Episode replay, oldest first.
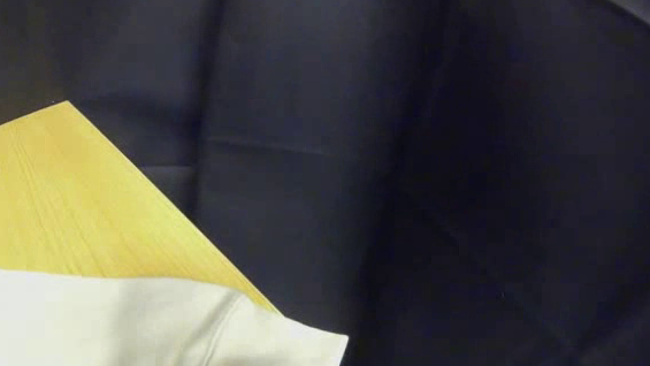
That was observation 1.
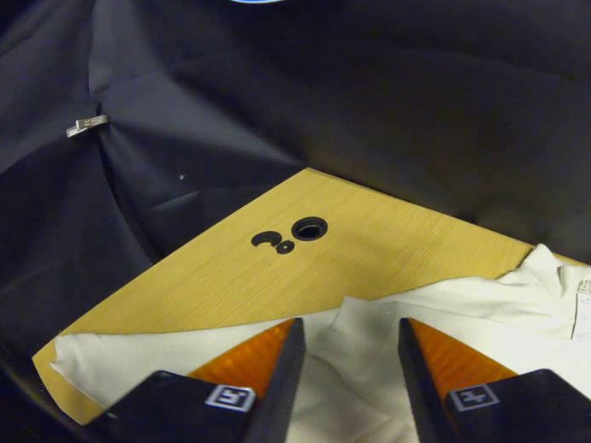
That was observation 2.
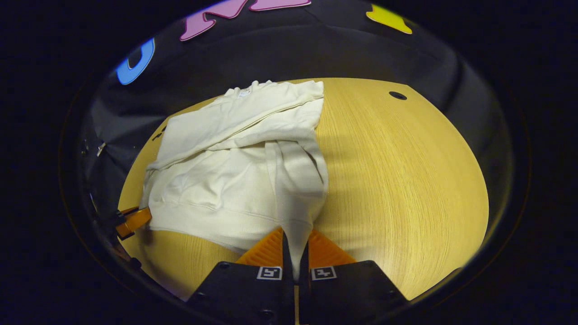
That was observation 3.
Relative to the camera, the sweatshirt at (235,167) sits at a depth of 7.6 inches.
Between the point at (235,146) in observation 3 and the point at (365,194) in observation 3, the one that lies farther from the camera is the point at (235,146) in observation 3.
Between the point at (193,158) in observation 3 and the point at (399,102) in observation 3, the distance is 19.2 inches.
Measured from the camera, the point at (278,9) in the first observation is 14.2 inches away.
